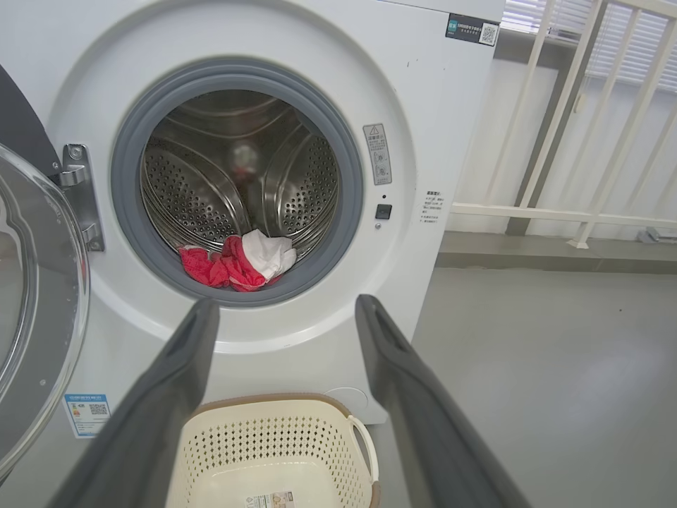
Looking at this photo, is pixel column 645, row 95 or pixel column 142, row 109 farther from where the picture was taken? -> pixel column 645, row 95
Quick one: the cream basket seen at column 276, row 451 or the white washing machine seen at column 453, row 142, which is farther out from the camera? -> the cream basket
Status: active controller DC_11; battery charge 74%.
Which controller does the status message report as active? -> DC_11
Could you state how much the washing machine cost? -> The price of the washing machine cannot be determined from the photo.
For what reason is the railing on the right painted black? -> The railing on the right is white, not black.
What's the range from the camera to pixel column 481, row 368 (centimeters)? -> 92.8 centimetres
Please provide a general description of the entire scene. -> A front-loading washing machine stands with its round door open on a smooth grey floor, with red and white fabric inside its metal drum. A cream basket sits below the opening, between two dark gripper fingers in the foreground. A white railing and window blinds are visible on the right.
